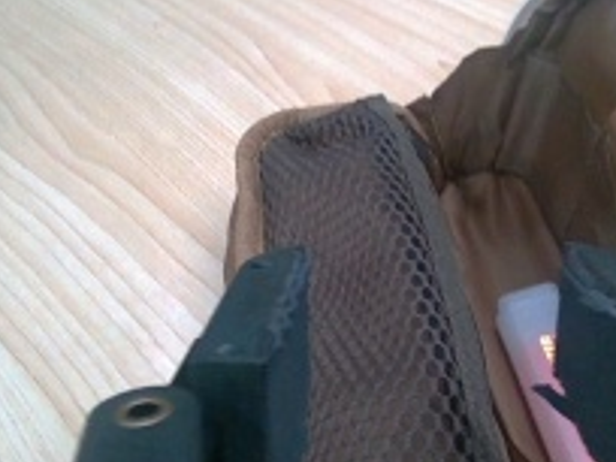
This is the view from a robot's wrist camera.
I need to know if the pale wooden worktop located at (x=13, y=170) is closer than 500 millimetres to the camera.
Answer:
yes
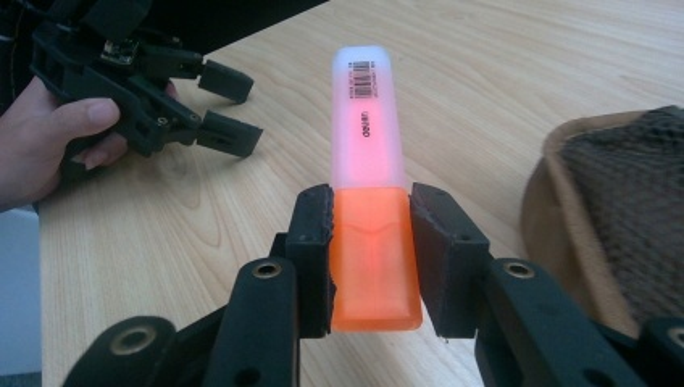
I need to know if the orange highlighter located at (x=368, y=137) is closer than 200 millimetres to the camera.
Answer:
yes
